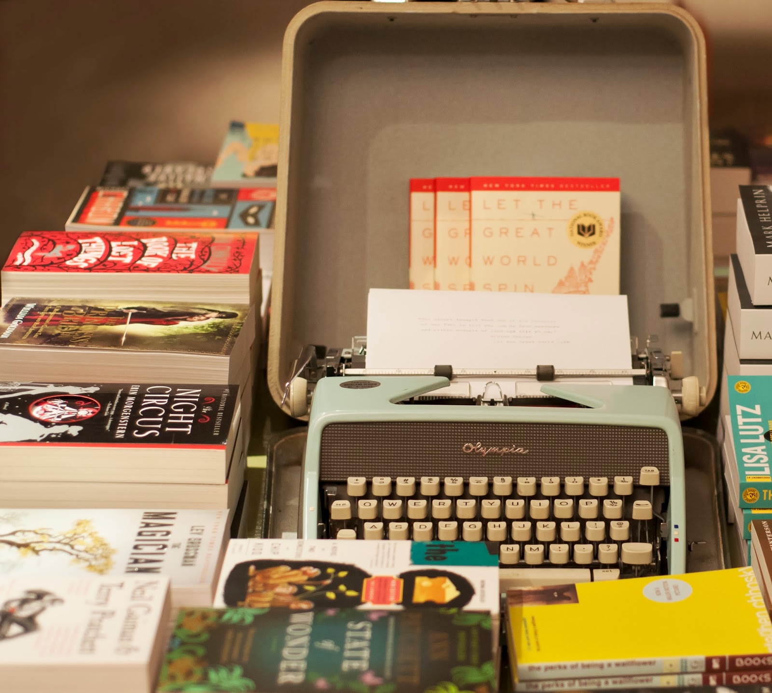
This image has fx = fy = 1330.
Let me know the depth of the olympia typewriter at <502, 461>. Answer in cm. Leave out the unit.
108.7
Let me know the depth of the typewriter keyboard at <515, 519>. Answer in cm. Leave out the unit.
108.7
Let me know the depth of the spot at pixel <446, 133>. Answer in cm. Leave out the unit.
135.9
